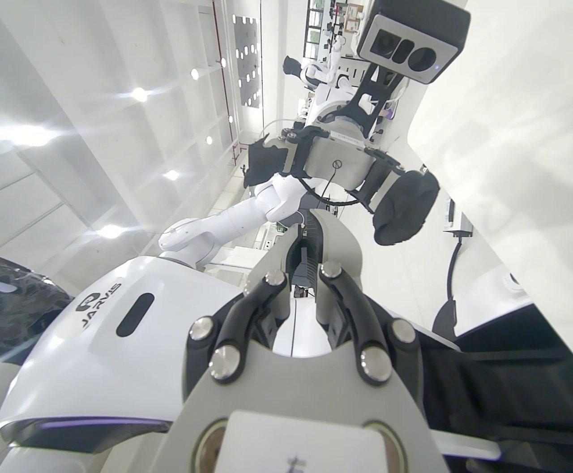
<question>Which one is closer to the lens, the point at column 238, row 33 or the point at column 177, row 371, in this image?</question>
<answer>The point at column 177, row 371.</answer>
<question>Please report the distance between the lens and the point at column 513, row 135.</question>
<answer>About 0.9 feet.</answer>
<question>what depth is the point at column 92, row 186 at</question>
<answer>About 12.7 feet.</answer>
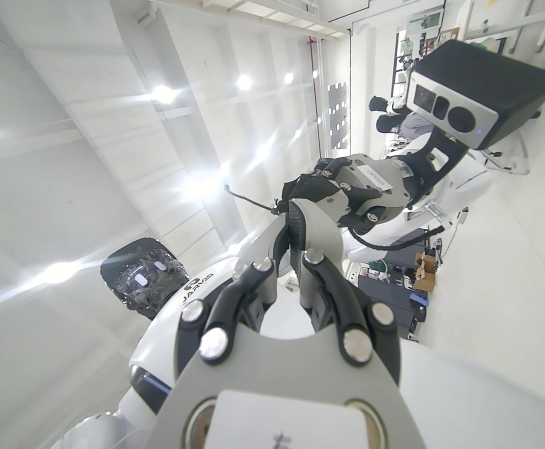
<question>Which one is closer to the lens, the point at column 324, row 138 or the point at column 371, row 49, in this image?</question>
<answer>The point at column 371, row 49.</answer>
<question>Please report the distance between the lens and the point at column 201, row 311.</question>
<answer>About 0.2 feet.</answer>
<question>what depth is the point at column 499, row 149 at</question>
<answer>About 6.8 feet.</answer>
